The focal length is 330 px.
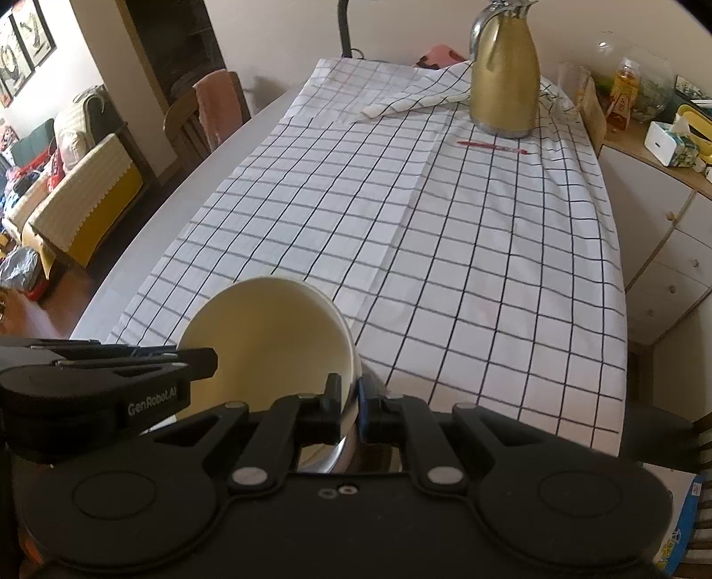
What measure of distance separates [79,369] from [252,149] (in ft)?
2.127

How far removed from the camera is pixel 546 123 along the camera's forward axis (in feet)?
1.831

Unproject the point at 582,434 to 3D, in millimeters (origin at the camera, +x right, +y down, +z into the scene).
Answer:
(251, 142, 272)

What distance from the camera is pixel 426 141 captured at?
56.2 centimetres

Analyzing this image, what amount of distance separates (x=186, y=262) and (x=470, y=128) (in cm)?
59.2

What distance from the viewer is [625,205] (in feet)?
1.919

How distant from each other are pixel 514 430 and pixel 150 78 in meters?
2.549

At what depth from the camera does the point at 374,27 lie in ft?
2.524

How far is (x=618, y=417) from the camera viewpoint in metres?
0.269

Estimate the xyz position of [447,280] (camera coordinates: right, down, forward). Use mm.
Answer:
(121, -29, 398)

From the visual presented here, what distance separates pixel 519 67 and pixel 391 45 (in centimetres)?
56.8

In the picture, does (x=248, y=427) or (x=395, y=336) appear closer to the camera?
(x=248, y=427)

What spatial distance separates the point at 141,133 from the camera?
5.527 ft

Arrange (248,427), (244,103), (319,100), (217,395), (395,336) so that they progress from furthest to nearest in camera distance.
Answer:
(244,103) > (319,100) > (395,336) > (217,395) > (248,427)

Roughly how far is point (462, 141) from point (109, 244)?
2.149m

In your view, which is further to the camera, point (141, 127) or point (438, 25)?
point (141, 127)

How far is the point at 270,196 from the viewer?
0.530m

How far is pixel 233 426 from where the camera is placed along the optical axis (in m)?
0.078

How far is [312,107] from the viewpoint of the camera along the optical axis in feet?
2.178

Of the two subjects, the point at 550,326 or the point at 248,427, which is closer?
the point at 248,427

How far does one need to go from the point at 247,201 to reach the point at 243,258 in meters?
0.132

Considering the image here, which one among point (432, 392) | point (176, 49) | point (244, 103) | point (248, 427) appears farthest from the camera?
point (176, 49)

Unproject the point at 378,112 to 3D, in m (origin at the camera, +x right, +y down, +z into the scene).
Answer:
(0.061, -0.404, 0.617)
